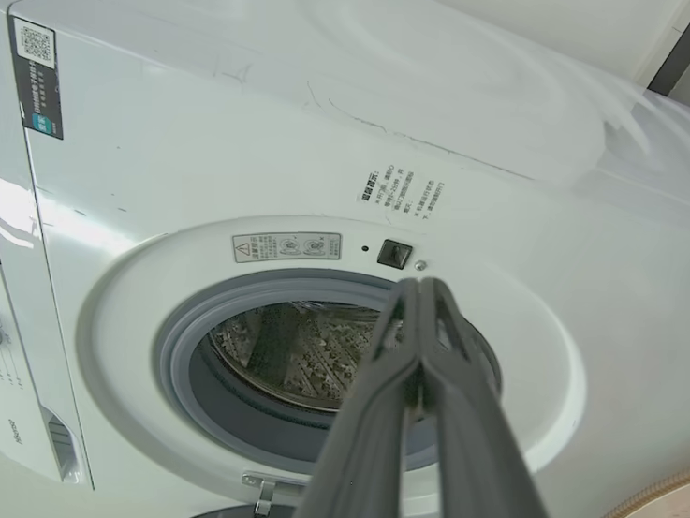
[request] Please compare point column 208, row 500 and point column 228, row 242 and say which is nearer to the camera. Answer in a sentence.
[reply] Checking point column 208, row 500 against point column 228, row 242, the one with less depth is point column 228, row 242.
[request] How far is point column 483, row 160 from where the picture was taken? Answer in a sentence.
[reply] The range from the camera to point column 483, row 160 is 280 mm.
[request] Based on this photo, what's the distance between point column 208, row 500 and point column 228, row 242? Answer in a sentence.
[reply] Point column 208, row 500 and point column 228, row 242 sit about 427 mm from each other.
[request] What's the distance from my viewpoint to point column 451, row 31? Answer in a sentence.
[reply] Point column 451, row 31 has a depth from the camera of 537 mm.
[request] i need the depth for point column 119, row 152
Answer in a sentence.
[reply] The picture puts point column 119, row 152 at a depth of 305 mm.
